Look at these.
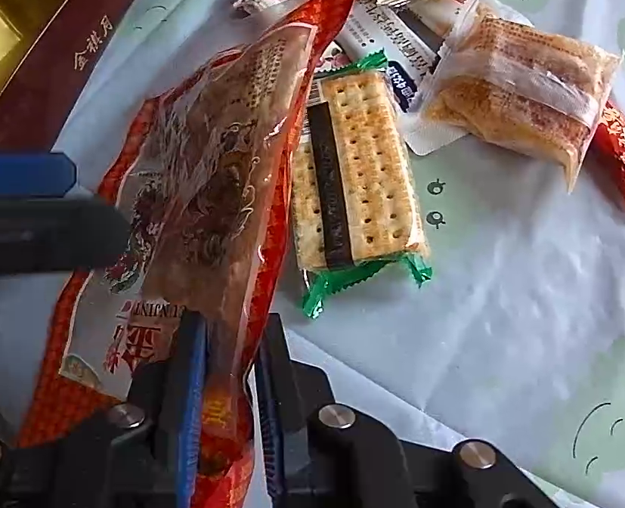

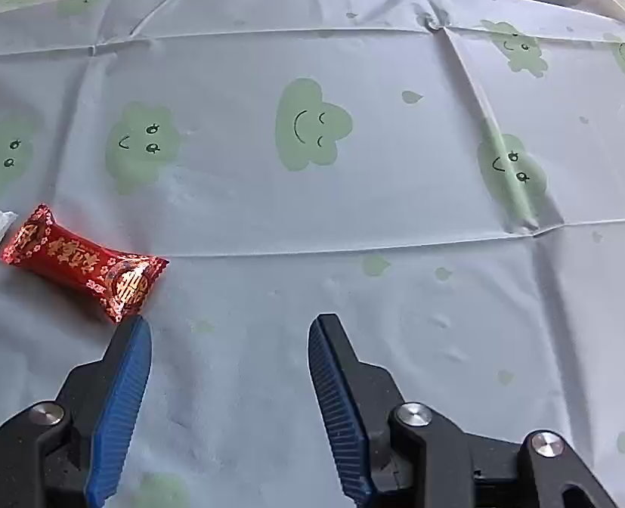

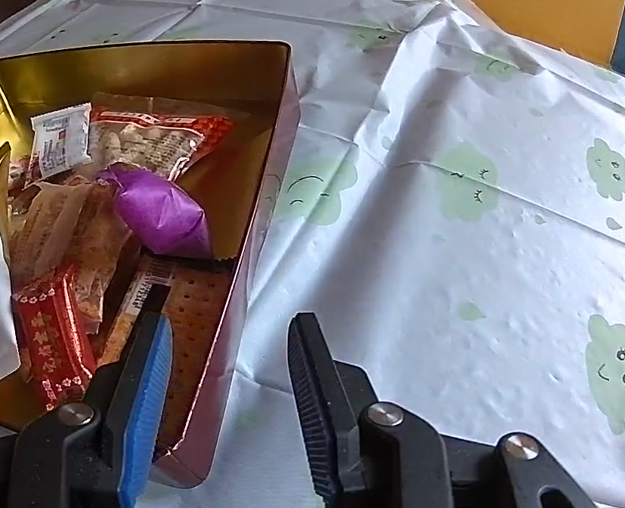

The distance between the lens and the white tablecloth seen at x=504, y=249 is 25cm.
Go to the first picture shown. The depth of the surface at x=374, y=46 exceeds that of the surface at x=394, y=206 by 5cm.
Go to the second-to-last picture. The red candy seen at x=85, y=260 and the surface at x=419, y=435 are 17cm apart.
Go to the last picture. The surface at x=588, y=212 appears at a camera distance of 27cm.
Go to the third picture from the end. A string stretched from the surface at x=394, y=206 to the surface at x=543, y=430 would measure 10cm.
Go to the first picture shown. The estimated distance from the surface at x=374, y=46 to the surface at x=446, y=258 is 10cm.
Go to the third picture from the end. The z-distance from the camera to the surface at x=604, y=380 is 15cm.
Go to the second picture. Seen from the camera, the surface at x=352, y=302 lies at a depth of 21cm.
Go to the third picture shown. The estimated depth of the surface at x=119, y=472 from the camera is 7cm.
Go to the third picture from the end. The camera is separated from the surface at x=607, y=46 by 20cm.
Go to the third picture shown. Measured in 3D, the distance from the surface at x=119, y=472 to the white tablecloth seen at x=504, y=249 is 24cm.
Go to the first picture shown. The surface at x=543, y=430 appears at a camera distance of 15cm.
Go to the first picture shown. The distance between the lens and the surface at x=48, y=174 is 15cm.
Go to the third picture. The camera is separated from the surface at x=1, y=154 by 25cm.
